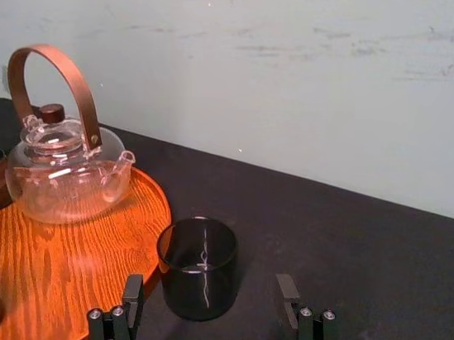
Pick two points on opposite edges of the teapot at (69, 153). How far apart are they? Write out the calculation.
Physical size ≈ 17.0 cm
Opposite edges: (68, 223), (72, 61)
Apparent size = √((72 − 68)² + (223 − 61)²) = 162 px
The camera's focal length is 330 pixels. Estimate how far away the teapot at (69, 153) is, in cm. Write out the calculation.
Depth = focal length × physical size ÷ apparent size = 330 × 17.0 ÷ 162 = 34.6 cm
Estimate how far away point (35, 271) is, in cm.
31.5
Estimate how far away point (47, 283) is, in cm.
30.2
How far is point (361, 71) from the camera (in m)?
0.35
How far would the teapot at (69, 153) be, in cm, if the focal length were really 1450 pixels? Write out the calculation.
Depth = focal length × physical size ÷ apparent size = 1450 × 17.0 ÷ 162 = 152.2 cm
